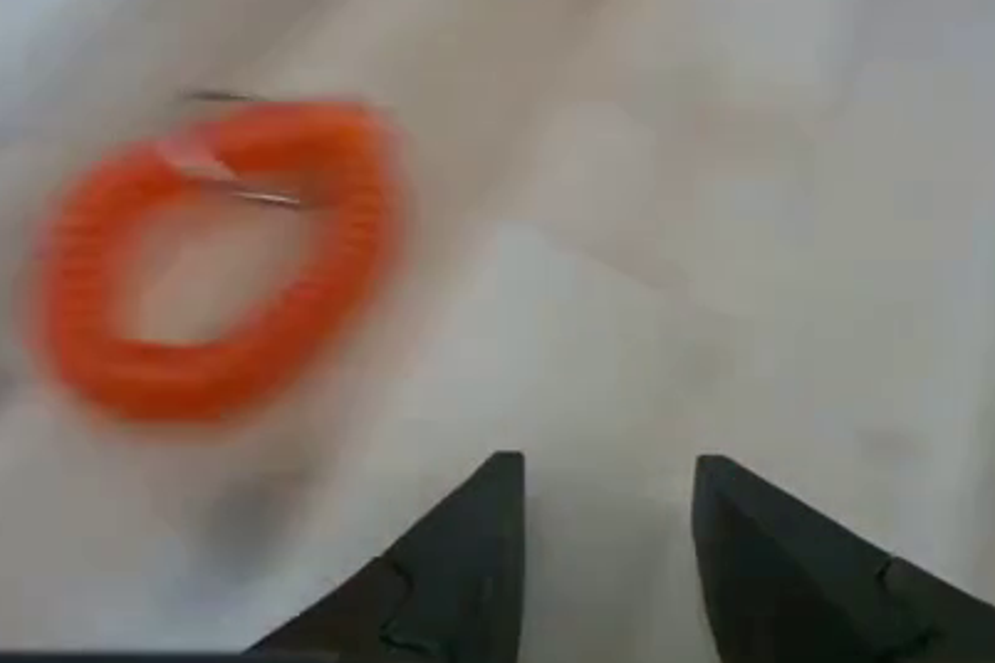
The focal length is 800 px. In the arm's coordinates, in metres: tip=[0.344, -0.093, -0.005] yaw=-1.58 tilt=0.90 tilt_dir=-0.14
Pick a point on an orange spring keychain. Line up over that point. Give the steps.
Orange spring keychain: at (315, 139)
Going straight down, the gripper lands at: (606, 512)
Offset right in the picture ≈ -0.047 m
Offset up in the picture ≈ 0.056 m
Picture right, in the arm's axes = (cos(yaw), sin(yaw)) = (cos(-1.58), sin(-1.58)) = (-0.009, -1.000)
Picture up, in the arm's axes = (-sin(yaw), cos(yaw)) = (1.000, -0.009)
Move = offset right × picture right + offset up × picture up = -0.047 × (-0.009, -1.000) + 0.056 × (1.000, -0.009) = (0.056, 0.046) m
Goal = tip + move = (0.344, -0.093) + (0.056, 0.046) = (0.400, -0.047) m
Distance to move = √(0.056² + 0.046²) = 0.072 m
Lined up already (within 0.02 m)? 0.072 ≥ 0.02, so no
